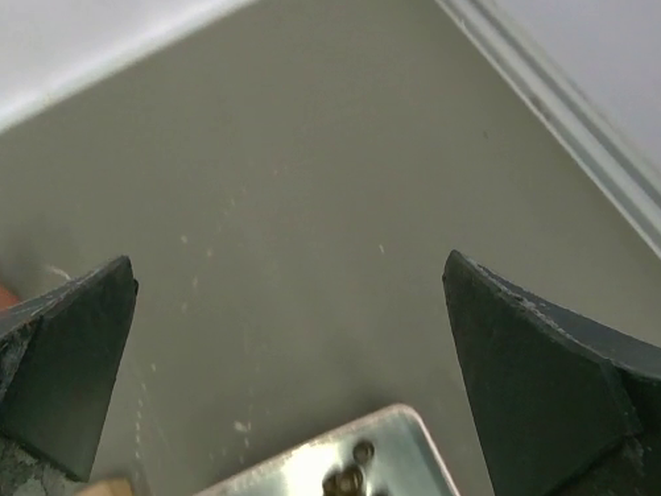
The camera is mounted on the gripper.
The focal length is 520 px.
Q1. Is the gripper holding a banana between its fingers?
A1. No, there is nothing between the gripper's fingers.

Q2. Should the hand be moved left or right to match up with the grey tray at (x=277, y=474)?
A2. In the photo, the grey tray at (x=277, y=474) is found to the left of the gripper.

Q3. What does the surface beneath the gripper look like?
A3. It is a plain grey surface with some small pale marks on it.

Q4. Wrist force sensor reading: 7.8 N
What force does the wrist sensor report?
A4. 7.8 N

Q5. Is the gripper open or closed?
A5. It is open.

